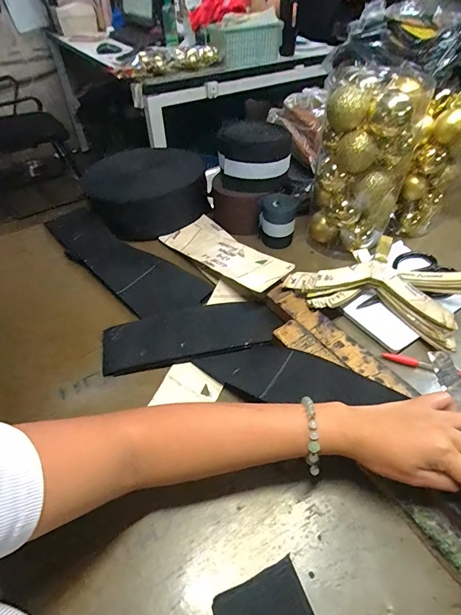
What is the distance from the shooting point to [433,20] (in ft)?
2.349

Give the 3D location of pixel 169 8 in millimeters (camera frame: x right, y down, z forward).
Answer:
(-249, -1214, 1464)

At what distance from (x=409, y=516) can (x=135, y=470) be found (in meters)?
0.267

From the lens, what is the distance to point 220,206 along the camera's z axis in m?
0.702

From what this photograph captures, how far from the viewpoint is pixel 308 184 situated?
67.7cm

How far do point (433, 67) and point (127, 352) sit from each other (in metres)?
0.764

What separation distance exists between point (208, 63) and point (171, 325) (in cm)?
130.2

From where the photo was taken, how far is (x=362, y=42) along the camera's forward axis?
79.1 cm

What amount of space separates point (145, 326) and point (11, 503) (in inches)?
12.25

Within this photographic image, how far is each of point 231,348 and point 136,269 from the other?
23.5 centimetres

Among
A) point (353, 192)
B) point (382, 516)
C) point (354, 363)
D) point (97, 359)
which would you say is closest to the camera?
point (382, 516)

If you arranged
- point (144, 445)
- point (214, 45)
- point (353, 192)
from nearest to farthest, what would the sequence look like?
point (144, 445)
point (353, 192)
point (214, 45)

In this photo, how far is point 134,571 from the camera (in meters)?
0.328

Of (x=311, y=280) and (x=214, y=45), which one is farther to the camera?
(x=214, y=45)

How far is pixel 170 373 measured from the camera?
0.474m

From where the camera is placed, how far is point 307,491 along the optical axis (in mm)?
376

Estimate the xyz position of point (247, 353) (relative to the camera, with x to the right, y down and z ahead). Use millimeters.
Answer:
(23, 61, 477)

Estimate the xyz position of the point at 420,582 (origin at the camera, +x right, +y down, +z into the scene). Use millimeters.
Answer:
(170, 246, 323)

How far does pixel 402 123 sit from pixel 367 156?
0.187 feet

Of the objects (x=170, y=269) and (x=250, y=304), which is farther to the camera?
(x=170, y=269)

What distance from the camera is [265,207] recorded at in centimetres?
62.0

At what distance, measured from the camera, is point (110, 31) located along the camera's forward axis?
2.066m
